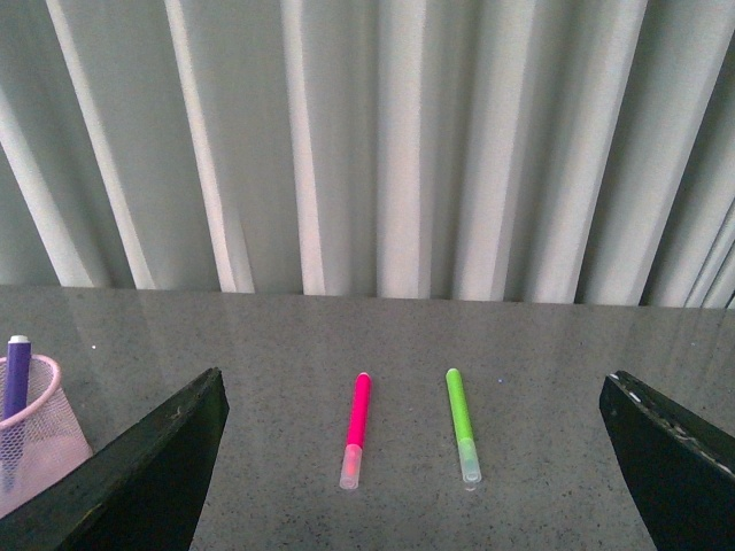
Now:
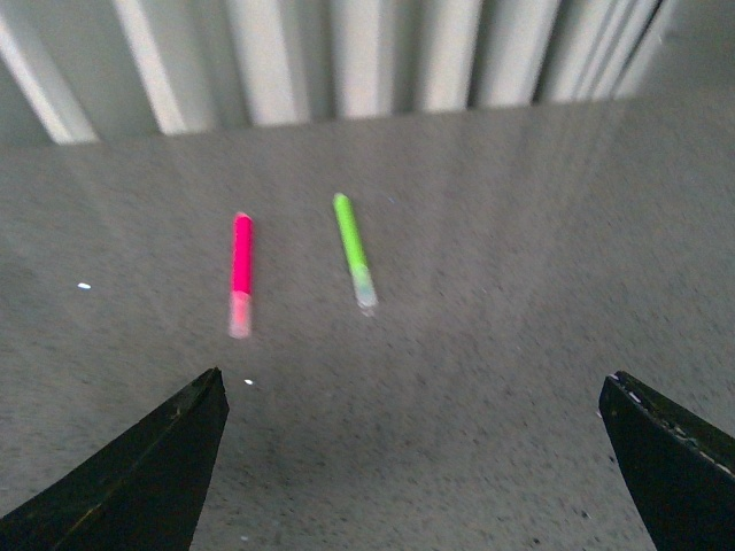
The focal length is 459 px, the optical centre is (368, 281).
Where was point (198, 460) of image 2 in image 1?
on the gripper
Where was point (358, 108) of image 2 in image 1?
[473, 292]
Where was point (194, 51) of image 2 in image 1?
[344, 234]
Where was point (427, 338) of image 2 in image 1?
[530, 527]
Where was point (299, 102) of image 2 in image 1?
[422, 280]
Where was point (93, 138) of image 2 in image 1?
[251, 291]
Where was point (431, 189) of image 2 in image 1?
[538, 375]
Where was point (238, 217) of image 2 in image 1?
[359, 374]
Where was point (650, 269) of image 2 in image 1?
out of view
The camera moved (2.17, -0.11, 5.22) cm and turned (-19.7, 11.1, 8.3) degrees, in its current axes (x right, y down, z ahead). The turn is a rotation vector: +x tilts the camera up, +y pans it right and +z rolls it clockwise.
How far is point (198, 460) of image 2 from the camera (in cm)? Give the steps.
Match in image 1: it moves with the camera, so can't triangulate
Depth by eye ~ 8.6 cm
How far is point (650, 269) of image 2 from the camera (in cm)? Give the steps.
Match in image 1: out of view, so can't triangulate
Depth by eye ~ 40.3 cm
